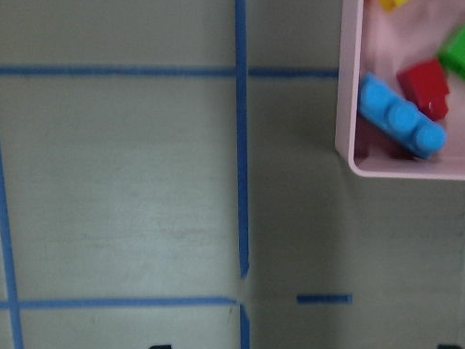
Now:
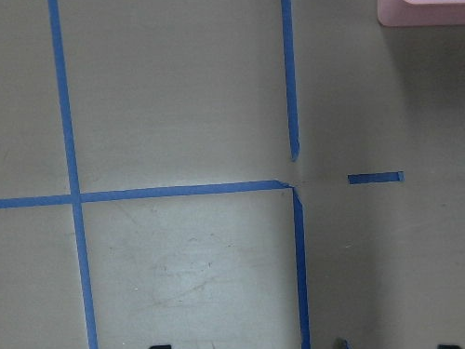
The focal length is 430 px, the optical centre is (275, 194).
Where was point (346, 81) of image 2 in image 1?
[301, 204]
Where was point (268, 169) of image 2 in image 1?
[216, 286]
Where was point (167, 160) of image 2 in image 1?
[112, 271]
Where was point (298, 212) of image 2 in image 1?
[244, 328]
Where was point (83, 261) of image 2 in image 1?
out of view
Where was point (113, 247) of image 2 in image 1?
out of view
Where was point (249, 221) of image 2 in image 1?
[194, 335]
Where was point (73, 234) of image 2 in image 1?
[10, 338]
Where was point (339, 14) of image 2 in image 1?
[299, 137]
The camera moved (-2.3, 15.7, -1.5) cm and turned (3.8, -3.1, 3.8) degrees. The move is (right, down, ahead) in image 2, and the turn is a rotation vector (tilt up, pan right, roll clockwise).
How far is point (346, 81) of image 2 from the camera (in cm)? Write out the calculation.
Match in image 1: (301, 204)
Lens distortion: small
Corrected for the turn = (301, 204) rotated by (-3.8, 3.1, -3.8) degrees = (326, 230)
Parallax in y = 230 - 81 = 149 px
Pixels from centre = 230 - 194 = 36 px
Depth = (focal length · move down - pixels from centre · move ahead) / parallax = (430 · 15.7 - 36 · (-1.5)) / 149 = (6751 - (-54)) / 149 = 6805 / 149 = 45.7 cm
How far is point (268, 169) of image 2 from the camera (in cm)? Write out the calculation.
Match in image 1: (216, 286)
Lens distortion: small
Corrected for the turn = (216, 286) rotated by (-3.8, 3.1, -3.8) degrees = (246, 319)
Parallax in y = 319 - 169 = 150 px
Pixels from centre = 319 - 194 = 125 px
Depth = (focal length · move down - pixels from centre · move ahead) / parallax = (430 · 15.7 - 125 · (-1.5)) / 150 = (6751 - (-187.5)) / 150 = 6938.5 / 150 = 46.3 cm
